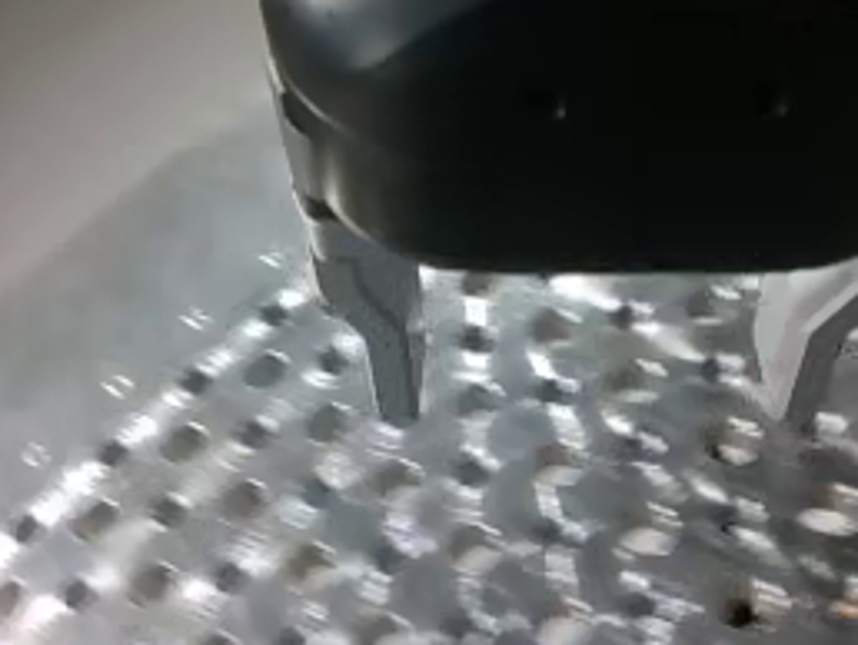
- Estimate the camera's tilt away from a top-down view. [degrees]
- ~40°.
